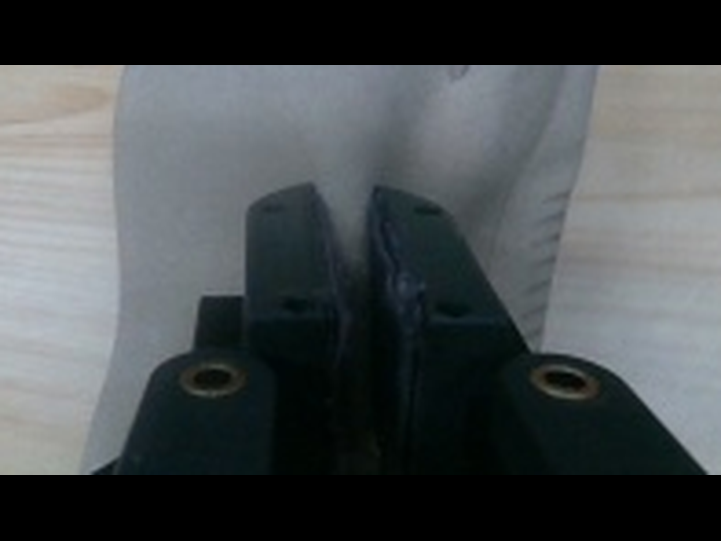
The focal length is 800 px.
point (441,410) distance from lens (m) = 0.082
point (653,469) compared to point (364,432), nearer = point (653,469)
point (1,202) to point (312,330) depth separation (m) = 0.116
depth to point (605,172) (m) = 0.198
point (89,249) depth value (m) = 0.188
